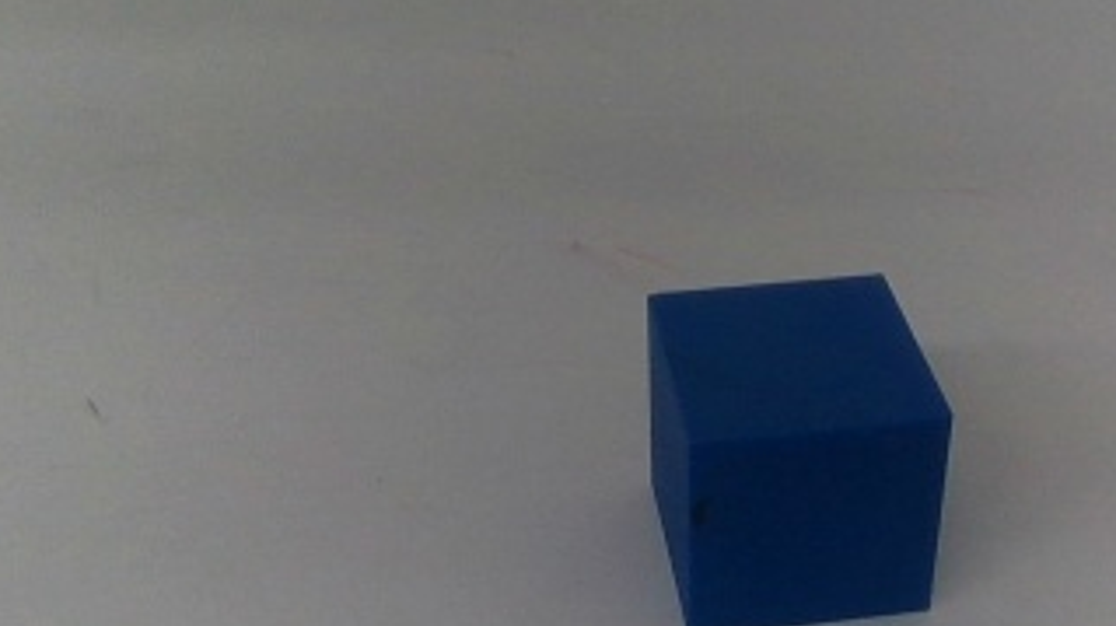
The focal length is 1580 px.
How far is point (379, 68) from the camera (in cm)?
53.9
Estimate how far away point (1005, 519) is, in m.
0.342
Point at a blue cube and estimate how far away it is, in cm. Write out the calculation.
Position in the image: (802, 417)
Edges: (786, 286), (817, 620)
Size in pixels = √((817 - 786)² + (620 - 286)²) = 335 px
Real size ≈ 6.7 cm
Distance = focal length · real size / size in pixels = 1580 · 6.7 / 335 = 31.6 cm
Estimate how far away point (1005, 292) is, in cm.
41.8
